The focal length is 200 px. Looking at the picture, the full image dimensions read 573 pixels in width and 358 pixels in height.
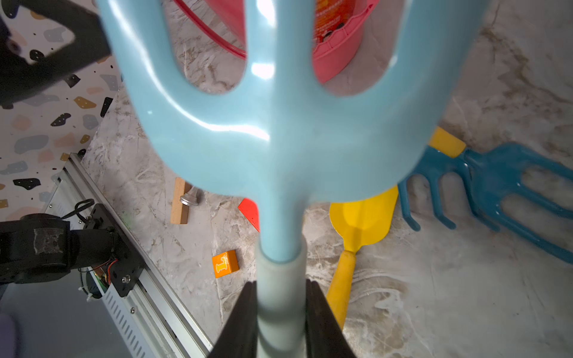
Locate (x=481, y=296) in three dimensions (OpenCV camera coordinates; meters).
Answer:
(0.193, 0.107, 0.193)

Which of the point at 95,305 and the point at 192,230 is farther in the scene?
the point at 95,305

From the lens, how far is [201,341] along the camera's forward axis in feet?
0.970

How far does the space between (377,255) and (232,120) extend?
24.3 centimetres

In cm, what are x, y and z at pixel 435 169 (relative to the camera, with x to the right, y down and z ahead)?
(16.9, -0.9, 22.0)

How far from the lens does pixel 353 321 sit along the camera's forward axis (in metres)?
0.230

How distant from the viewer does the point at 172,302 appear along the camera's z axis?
1.080 ft

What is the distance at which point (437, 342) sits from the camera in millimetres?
200

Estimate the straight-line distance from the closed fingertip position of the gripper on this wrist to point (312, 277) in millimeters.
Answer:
180

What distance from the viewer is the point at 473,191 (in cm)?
20.4

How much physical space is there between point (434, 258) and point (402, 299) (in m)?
0.053

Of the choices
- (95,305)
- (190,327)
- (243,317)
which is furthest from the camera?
(95,305)

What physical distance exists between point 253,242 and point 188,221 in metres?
0.132

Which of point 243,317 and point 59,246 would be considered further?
point 59,246

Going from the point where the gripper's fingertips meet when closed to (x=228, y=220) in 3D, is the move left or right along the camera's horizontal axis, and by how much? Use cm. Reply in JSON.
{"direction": "left", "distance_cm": 8.5}

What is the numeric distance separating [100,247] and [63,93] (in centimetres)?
37.6

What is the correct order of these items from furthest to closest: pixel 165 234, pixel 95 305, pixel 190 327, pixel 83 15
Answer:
1. pixel 95 305
2. pixel 165 234
3. pixel 190 327
4. pixel 83 15

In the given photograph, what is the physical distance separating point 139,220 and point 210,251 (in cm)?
18.3

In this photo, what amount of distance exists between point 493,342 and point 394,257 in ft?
0.325

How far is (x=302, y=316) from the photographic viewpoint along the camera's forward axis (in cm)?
7.5

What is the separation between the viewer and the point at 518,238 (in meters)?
0.191

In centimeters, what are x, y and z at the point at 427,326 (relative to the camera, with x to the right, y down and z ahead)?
(14.9, 14.2, 20.5)

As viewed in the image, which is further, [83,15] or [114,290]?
[114,290]

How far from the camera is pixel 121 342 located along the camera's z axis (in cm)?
34.9

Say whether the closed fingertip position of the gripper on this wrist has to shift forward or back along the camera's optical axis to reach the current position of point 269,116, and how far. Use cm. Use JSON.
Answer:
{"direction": "back", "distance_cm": 5.1}

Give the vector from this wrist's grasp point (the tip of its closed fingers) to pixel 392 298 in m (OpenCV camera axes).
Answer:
(0.121, 0.073, 0.125)

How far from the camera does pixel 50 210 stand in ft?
1.704
